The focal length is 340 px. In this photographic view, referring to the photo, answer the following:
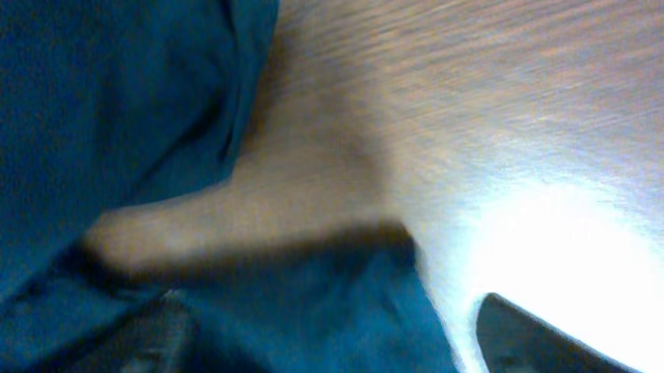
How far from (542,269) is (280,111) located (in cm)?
12.0

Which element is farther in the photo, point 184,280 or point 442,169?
point 184,280

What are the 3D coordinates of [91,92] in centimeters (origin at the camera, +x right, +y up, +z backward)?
(-10.7, 4.2, -15.1)

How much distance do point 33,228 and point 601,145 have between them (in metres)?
0.250

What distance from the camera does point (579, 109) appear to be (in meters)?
0.117

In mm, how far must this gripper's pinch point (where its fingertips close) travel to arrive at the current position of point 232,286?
85

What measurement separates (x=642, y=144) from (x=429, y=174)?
0.240 ft

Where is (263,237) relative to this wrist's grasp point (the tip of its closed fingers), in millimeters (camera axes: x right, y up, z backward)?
(-29, 12, -54)

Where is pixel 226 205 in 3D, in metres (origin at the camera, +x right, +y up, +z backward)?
(-0.046, -0.009, -0.150)

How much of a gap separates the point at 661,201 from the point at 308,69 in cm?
13.6

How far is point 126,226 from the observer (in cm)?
17.1

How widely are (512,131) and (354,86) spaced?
0.060 meters

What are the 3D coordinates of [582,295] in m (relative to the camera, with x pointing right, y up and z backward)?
(0.099, -0.043, -0.130)

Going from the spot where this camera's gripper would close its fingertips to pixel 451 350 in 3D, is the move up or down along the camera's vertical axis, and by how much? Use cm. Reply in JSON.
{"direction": "down", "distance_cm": 3.8}

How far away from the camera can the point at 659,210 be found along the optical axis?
0.120m

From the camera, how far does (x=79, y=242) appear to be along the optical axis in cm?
17.5

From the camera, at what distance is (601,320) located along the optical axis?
0.131 metres

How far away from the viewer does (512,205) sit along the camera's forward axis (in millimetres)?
127

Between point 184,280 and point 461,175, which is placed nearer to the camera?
point 461,175

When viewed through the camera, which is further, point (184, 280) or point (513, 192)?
point (184, 280)

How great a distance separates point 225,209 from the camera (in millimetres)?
151

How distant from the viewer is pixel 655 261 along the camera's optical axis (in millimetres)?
124

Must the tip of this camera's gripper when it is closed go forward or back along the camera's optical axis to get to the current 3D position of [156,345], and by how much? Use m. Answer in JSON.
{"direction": "back", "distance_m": 0.018}

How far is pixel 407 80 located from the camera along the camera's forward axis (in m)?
0.124

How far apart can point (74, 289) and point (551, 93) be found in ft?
0.772
